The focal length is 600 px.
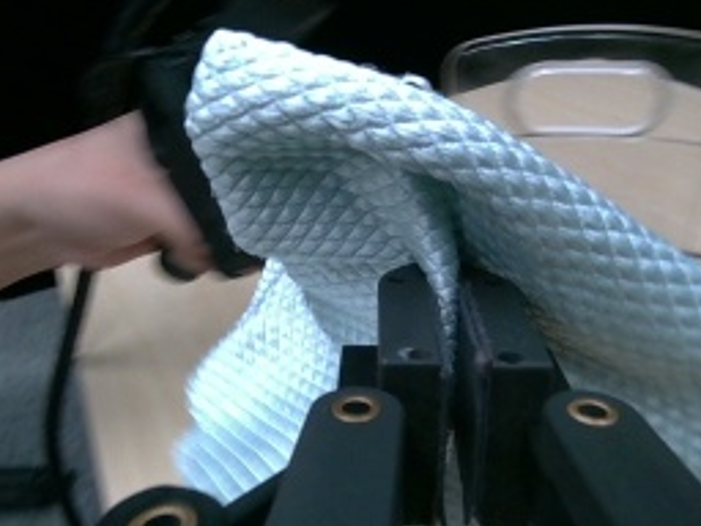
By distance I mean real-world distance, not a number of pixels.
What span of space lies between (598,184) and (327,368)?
0.407 m

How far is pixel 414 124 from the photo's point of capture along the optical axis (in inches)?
3.16

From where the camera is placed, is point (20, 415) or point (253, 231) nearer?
point (253, 231)

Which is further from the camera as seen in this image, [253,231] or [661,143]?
[661,143]

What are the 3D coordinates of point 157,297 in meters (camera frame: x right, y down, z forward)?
(-0.127, 0.023, 0.401)

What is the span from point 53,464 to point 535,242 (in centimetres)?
40.8

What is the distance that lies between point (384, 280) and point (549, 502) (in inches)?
1.62

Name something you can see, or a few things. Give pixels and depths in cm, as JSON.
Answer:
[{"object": "cloth", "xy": [376, 173], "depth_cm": 8.8}]

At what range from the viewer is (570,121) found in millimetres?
555

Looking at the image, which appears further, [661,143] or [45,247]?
[661,143]

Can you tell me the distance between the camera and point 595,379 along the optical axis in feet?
0.321

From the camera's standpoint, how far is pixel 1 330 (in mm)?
1407

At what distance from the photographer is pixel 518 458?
7.2 cm

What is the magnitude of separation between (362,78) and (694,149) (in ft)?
1.661

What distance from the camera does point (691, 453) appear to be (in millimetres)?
93

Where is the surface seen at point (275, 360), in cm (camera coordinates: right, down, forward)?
(-1.4, 1.8, 11.3)

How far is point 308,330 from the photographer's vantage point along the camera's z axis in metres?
0.112

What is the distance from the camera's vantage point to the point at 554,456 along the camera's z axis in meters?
0.063
